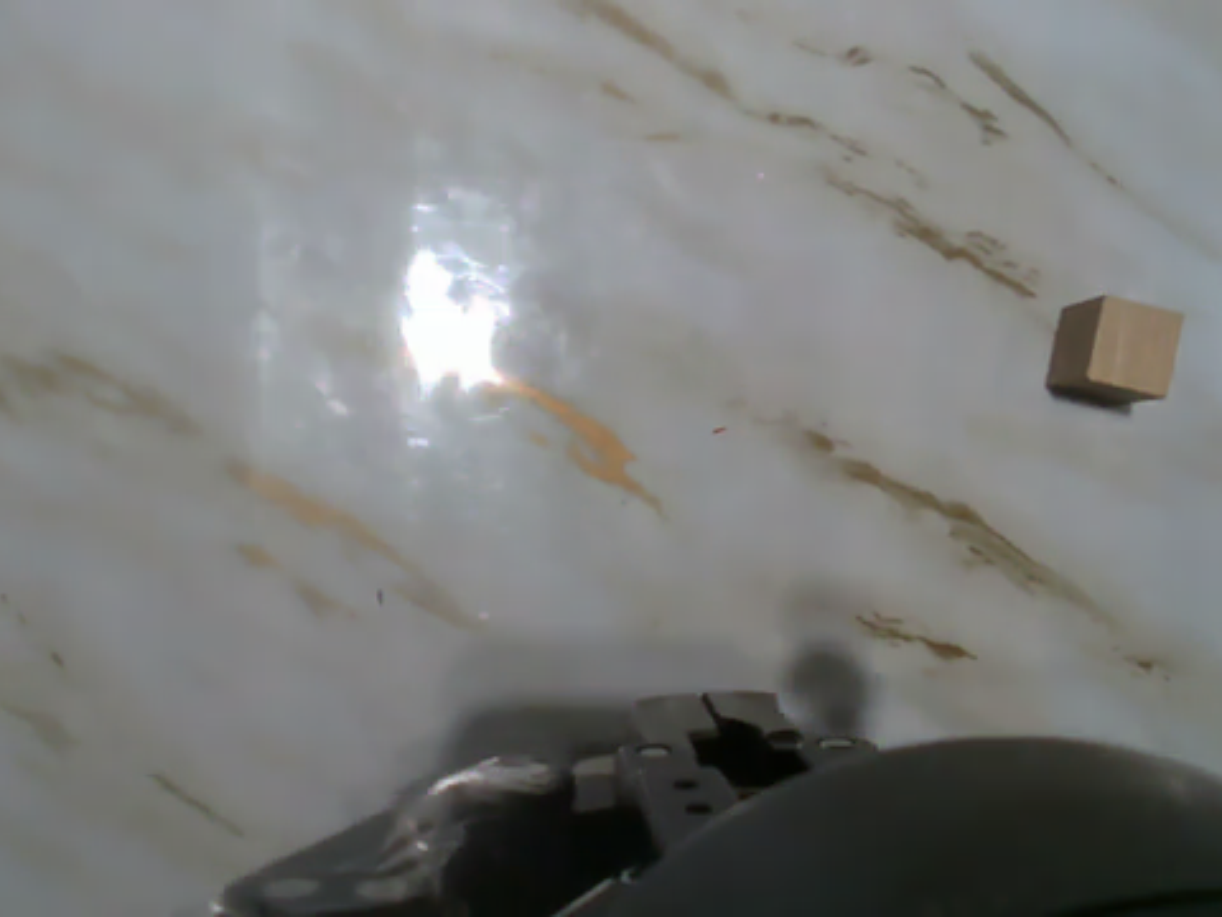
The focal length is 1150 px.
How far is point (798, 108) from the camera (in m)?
0.424
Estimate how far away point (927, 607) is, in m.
0.421
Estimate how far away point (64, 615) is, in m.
0.407
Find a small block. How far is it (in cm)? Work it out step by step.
Position in the image: (1113, 355)
Opposite edges: (1104, 400), (1124, 300)
Size in the image = √((1124 − 1104)² + (400 − 300)²) = 102 px
Real size ≈ 3.5 cm
Distance from the camera = focal length × real size ÷ size in the image = 1150 × 3.5 ÷ 102 = 39.5 cm
